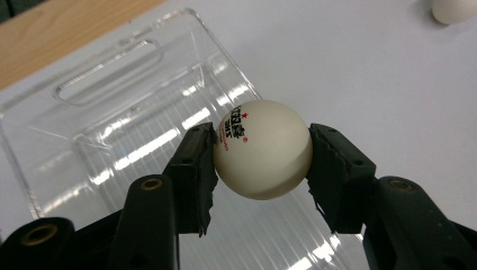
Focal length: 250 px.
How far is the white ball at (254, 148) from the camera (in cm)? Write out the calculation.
True size ≈ 3.6 cm
Opposite edges: (217, 142), (310, 158)
Size in the image = √((310 - 217)² + (158 - 142)²) = 94 px
Distance = focal length · true size / size in the image = 250 · 3.6 / 94 = 9.6 cm
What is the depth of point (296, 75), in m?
0.248
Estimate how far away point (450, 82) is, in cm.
24.6
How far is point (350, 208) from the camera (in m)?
0.071
